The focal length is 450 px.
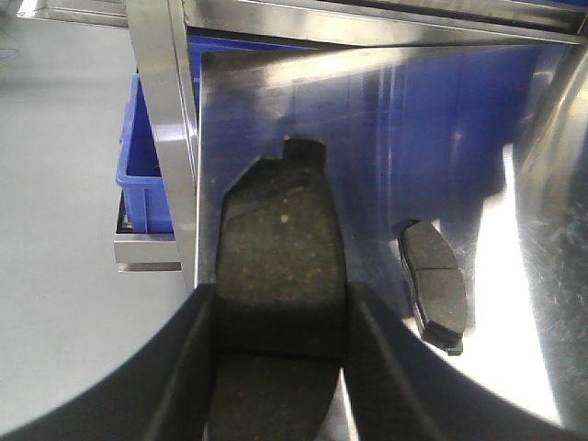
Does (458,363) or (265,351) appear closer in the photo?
(265,351)

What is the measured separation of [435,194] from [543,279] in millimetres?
110

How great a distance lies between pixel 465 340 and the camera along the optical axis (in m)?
0.317

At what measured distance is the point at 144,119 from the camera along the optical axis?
1.022m

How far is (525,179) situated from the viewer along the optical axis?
427 mm

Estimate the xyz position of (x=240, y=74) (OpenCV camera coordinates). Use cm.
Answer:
(-4.9, -15.1, 54.0)

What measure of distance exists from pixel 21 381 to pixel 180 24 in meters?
0.962

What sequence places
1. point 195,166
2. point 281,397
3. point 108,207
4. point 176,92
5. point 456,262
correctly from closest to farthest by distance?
1. point 281,397
2. point 456,262
3. point 176,92
4. point 195,166
5. point 108,207

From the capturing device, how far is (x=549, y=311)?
13.11 inches

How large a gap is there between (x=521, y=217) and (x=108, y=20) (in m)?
0.522

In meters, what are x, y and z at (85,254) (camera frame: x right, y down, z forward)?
(-0.569, 0.156, 1.329)

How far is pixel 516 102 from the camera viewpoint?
0.513 m

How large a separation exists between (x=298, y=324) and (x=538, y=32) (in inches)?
26.80

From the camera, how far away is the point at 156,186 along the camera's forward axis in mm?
849

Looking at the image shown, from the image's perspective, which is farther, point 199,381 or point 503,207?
point 503,207

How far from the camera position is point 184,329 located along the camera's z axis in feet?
0.310

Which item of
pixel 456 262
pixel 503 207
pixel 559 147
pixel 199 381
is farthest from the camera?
pixel 559 147

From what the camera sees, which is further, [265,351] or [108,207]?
[108,207]

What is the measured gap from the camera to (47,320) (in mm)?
1186

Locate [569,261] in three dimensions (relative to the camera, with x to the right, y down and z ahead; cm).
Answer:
(22.9, 4.8, 36.3)

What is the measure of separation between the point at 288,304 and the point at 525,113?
19.21 inches

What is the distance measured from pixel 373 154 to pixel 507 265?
158mm

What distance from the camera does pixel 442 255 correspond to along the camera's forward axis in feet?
1.160
